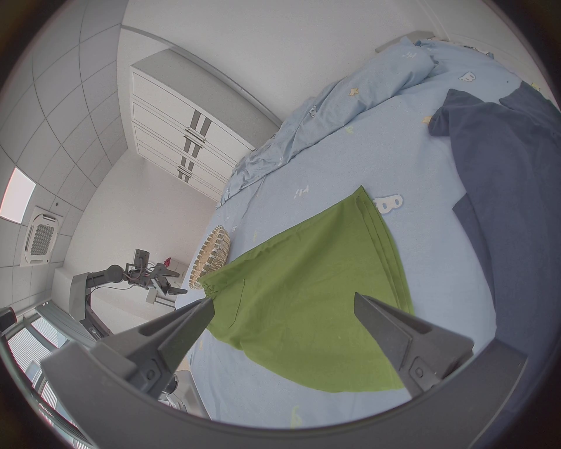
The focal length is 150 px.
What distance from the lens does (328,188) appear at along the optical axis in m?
0.32

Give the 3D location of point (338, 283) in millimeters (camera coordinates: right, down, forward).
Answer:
(78, 78, 187)

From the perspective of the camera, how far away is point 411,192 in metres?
0.17

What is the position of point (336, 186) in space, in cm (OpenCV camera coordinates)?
(12.0, -8.2, 30.5)

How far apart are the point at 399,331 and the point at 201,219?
3.89 m

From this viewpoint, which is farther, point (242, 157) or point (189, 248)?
point (189, 248)

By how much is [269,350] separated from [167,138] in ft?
7.03

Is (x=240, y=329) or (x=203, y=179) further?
(x=203, y=179)

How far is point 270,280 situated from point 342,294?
0.12 m

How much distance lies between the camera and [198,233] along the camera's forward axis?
336.7cm

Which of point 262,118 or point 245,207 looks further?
point 262,118

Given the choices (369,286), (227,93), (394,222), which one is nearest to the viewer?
(369,286)

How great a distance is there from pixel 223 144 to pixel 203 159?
0.45m

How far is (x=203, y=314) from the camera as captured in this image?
0.08m

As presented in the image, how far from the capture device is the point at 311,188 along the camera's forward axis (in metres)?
0.37

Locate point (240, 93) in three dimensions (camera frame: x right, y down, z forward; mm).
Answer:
(-398, -1351, 1232)

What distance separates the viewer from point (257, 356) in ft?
0.61

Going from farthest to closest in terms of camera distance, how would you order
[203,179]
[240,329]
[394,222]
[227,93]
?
[203,179] > [227,93] > [240,329] > [394,222]

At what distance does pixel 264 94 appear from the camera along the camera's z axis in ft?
4.01

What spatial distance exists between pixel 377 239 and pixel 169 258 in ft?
12.16

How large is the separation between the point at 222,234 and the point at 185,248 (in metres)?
3.31

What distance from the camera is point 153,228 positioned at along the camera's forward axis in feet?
8.95

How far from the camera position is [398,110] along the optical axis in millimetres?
242
